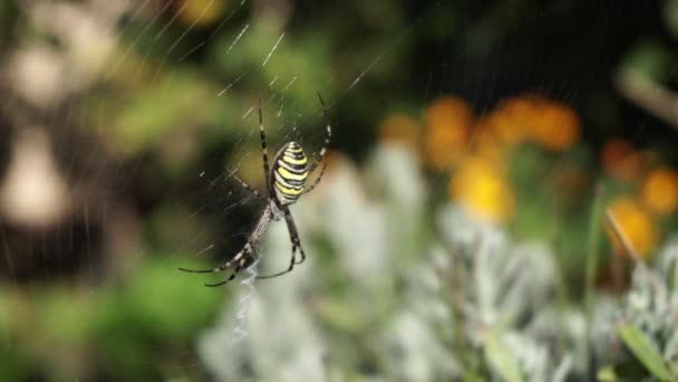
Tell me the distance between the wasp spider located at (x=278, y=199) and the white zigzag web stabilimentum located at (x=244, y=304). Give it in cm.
3.6 cm
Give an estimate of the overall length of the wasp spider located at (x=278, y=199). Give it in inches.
1.5 in
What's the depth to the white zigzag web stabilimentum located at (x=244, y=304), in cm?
22.0 cm
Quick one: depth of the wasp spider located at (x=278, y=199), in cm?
25.2 cm
